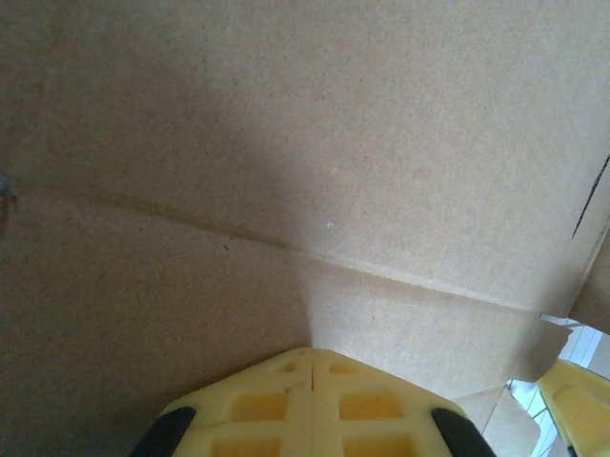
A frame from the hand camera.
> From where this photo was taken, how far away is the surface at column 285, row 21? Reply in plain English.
The depth of the surface at column 285, row 21 is 2.5 inches.
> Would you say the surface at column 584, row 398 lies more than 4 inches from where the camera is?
Yes
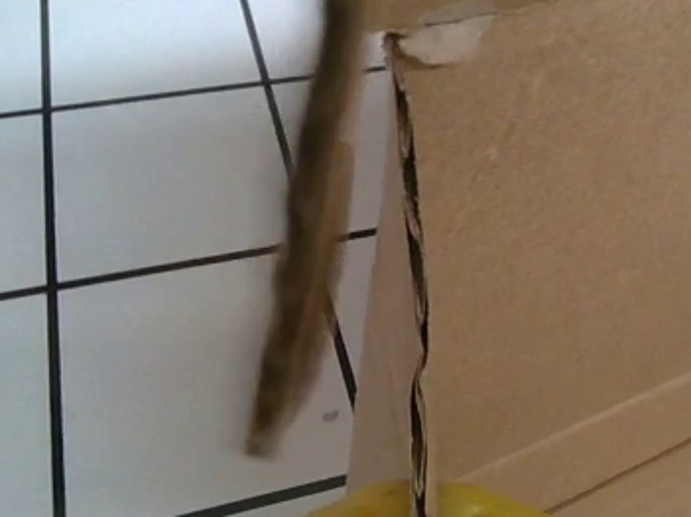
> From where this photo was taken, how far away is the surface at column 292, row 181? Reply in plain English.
The depth of the surface at column 292, row 181 is 13.2 inches.
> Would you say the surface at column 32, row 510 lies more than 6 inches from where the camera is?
Yes
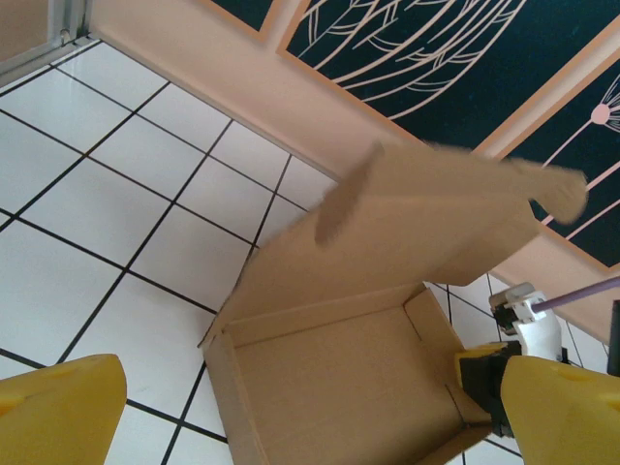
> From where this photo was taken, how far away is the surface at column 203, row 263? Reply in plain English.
The depth of the surface at column 203, row 263 is 15.4 inches.
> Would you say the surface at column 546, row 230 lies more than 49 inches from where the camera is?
No
